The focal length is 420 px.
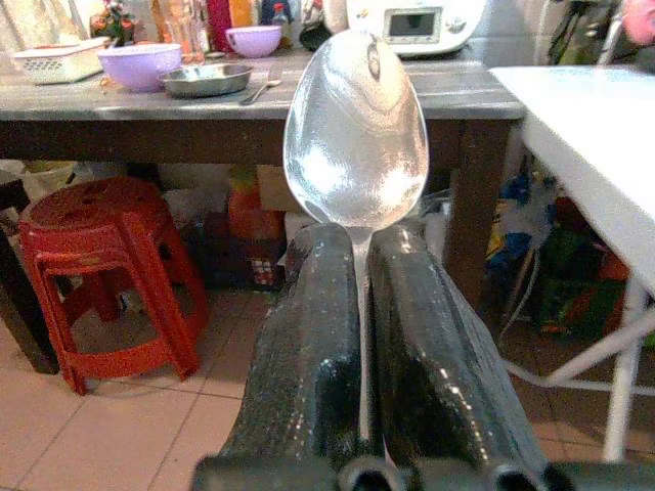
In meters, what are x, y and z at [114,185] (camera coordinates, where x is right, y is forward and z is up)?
(-0.515, 0.997, 0.125)

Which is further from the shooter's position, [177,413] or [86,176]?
[86,176]

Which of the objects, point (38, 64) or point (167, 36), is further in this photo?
point (167, 36)

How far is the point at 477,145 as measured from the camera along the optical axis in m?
0.563

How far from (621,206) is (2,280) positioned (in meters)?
1.154

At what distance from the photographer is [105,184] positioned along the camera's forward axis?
1.006 metres

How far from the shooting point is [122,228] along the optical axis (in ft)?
2.878

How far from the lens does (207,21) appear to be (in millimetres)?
1095

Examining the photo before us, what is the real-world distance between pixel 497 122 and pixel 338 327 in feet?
1.821

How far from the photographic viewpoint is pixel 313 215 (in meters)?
0.116

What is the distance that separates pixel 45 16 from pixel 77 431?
1151 millimetres

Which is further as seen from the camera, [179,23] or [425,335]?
[179,23]

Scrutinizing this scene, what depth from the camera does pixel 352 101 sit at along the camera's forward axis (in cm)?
12.0

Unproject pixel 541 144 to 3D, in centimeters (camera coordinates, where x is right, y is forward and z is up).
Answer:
(24.3, 47.0, 10.5)

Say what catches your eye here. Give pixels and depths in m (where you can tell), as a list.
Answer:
- shiny steel dish (207,79)
- glossy red plastic stool (96,266): 0.873 m
- grey veined stone-look worktop (439,90): 0.596 m
- spoon (355,129): 0.118 m
- smooth lilac plastic bowl (142,63)

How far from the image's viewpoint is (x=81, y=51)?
852 millimetres

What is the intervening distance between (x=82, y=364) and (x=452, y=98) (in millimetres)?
993

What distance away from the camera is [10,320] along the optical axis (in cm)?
100.7
